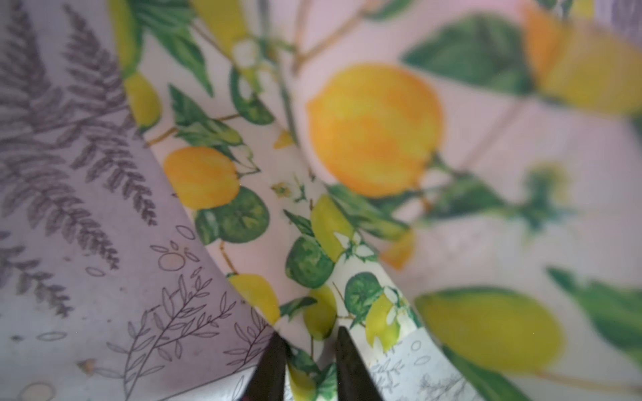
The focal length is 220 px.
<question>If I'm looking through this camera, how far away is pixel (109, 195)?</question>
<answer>67 mm</answer>
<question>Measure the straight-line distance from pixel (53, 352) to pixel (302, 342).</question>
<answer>77 mm</answer>
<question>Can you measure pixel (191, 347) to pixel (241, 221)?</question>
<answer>47 mm</answer>
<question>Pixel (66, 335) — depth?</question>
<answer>69 mm</answer>
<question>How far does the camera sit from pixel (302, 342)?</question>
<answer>85 mm</answer>
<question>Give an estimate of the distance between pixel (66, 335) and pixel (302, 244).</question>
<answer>77 mm</answer>
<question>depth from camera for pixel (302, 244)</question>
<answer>86 mm</answer>
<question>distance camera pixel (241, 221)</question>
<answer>77 mm</answer>
